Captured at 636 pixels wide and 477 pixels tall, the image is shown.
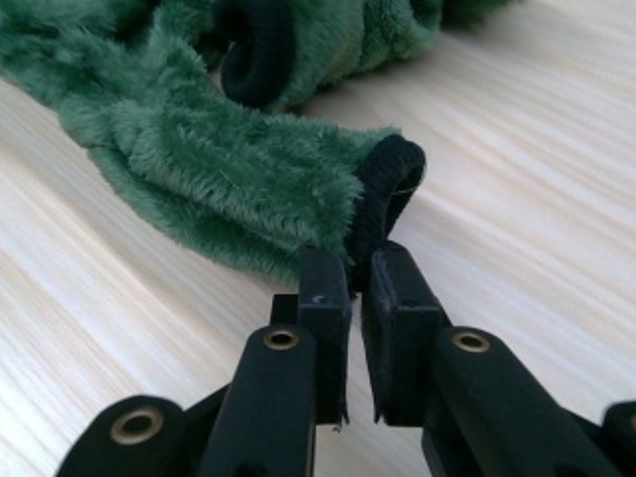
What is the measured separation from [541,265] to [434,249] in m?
0.038

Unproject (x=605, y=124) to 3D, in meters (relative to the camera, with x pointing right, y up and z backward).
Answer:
(0.123, 0.049, -0.187)

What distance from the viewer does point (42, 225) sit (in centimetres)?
15.6

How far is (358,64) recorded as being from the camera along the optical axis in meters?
0.185

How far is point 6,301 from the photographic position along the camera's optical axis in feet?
0.464

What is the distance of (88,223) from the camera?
0.156m

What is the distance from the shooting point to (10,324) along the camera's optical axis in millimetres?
138

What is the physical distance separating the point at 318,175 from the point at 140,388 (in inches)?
3.43

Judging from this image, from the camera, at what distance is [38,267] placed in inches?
5.81

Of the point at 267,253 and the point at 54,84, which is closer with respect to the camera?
the point at 267,253

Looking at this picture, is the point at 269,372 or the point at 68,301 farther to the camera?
the point at 68,301

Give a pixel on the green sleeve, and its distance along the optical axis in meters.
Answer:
(215, 167), 0.103 meters

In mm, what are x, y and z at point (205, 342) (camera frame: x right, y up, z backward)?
(-36, -33, -137)

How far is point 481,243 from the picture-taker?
0.517 ft

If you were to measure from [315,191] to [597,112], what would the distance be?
0.160m

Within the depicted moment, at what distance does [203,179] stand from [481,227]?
0.348 ft

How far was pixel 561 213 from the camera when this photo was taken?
0.540ft
